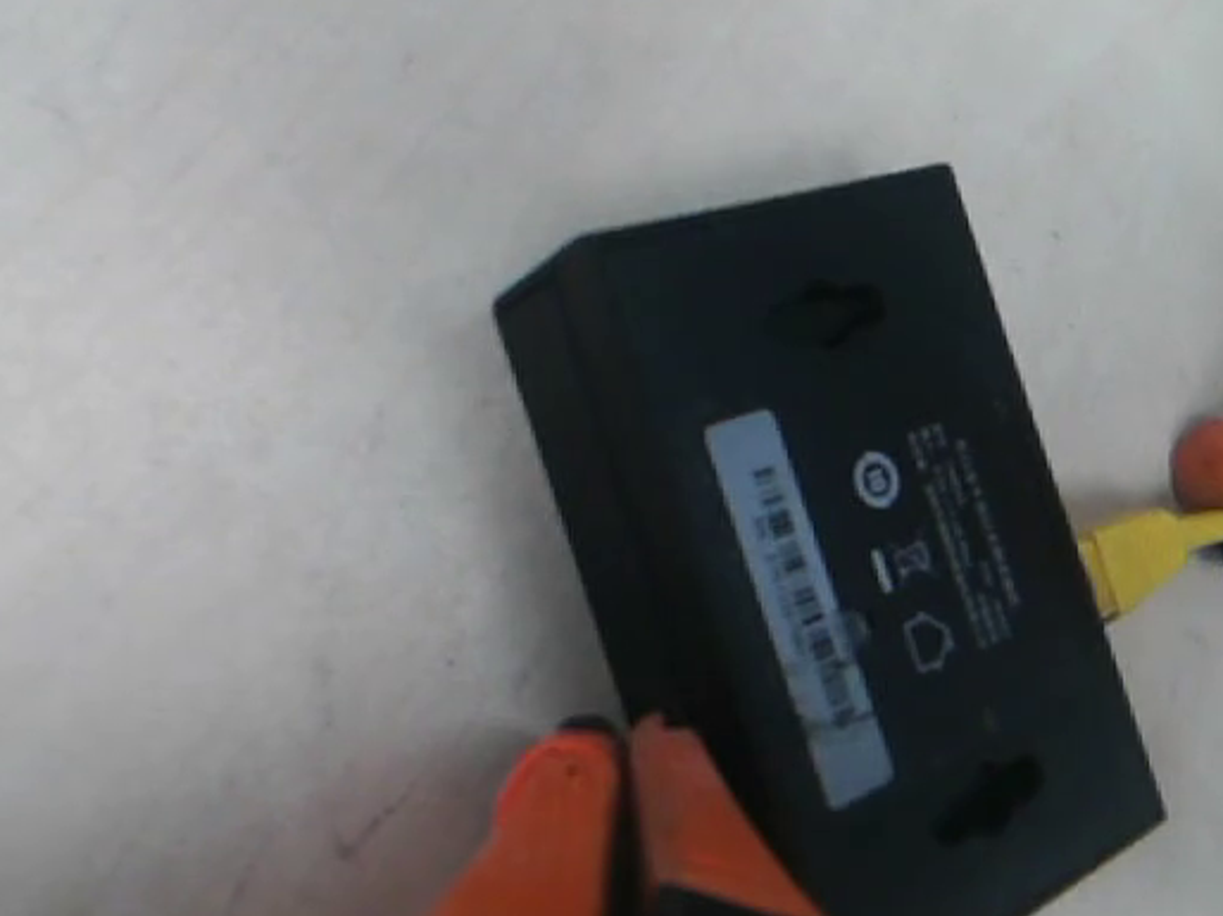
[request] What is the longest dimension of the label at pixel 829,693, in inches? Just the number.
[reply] 1.5
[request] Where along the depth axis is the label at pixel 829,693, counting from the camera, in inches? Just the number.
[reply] 4.4
